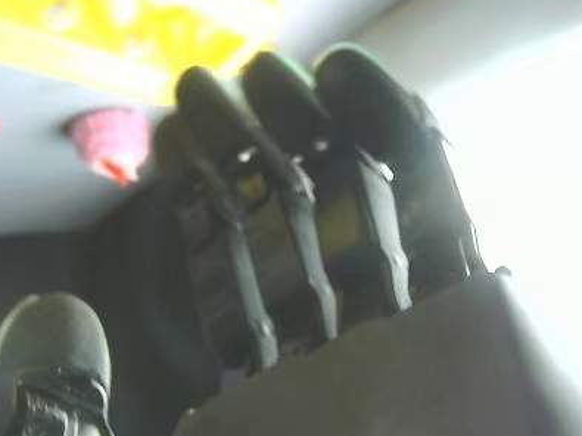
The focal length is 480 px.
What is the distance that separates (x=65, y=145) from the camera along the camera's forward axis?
0.469 metres

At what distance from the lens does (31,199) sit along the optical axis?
0.584 m

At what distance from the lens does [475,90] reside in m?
0.365

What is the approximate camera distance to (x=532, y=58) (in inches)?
13.27

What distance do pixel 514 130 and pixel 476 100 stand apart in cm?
3.5

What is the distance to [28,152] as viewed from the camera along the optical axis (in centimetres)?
46.0

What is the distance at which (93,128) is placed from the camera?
418mm

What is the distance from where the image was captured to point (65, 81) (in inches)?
14.43

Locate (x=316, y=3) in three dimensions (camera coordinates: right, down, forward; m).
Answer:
(0.018, -0.156, 0.365)

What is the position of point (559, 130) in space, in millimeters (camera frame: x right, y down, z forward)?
(177, -57, 332)

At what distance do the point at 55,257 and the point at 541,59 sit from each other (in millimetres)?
696

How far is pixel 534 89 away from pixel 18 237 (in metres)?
0.694

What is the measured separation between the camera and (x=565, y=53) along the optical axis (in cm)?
32.3

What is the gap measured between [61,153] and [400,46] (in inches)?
13.42

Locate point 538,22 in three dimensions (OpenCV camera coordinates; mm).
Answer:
(161, -127, 332)

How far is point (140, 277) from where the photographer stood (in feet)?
2.382
